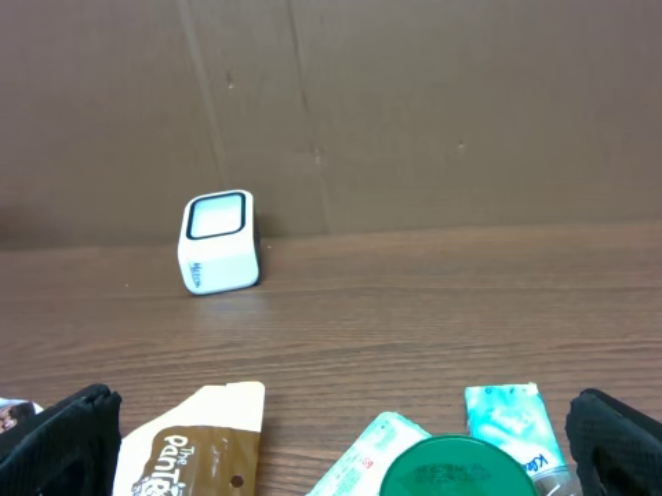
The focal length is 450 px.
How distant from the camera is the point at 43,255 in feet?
2.492

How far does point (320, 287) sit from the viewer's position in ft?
1.725

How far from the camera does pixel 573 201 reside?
0.556m

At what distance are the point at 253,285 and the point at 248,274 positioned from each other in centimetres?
2.1

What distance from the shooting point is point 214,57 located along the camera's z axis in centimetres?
58.7

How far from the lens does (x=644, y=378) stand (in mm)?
320

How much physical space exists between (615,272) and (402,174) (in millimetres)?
278

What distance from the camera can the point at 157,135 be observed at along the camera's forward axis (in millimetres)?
661

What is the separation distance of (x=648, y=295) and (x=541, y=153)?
213 millimetres

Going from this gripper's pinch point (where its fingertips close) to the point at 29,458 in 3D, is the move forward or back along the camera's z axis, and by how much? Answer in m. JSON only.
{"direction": "back", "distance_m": 0.023}

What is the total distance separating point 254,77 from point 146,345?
1.158 feet

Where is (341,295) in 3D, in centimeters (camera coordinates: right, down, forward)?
(1.2, 5.3, 50.2)

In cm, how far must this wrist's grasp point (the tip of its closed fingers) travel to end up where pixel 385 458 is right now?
18.9

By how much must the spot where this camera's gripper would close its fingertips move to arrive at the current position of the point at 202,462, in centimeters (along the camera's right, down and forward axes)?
(-8.0, 9.0, 16.9)

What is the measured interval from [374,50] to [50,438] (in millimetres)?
540

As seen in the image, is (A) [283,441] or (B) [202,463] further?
(A) [283,441]

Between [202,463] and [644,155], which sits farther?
[644,155]

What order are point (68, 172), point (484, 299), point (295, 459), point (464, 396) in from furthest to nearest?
point (68, 172), point (484, 299), point (464, 396), point (295, 459)

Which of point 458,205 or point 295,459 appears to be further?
point 458,205

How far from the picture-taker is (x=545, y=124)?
0.523 metres

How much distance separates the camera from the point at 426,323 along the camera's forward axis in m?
0.428

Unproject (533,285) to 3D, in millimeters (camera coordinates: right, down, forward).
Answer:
(212, 40, 456)

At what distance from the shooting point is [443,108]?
0.543m

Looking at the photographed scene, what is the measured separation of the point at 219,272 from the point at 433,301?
0.249m

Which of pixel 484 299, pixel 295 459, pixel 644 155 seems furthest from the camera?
pixel 644 155

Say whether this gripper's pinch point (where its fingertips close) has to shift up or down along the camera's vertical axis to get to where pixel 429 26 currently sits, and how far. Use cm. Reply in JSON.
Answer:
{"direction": "up", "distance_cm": 28.9}

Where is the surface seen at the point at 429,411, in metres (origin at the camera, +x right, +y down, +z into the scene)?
(0.074, 0.122, 0.329)
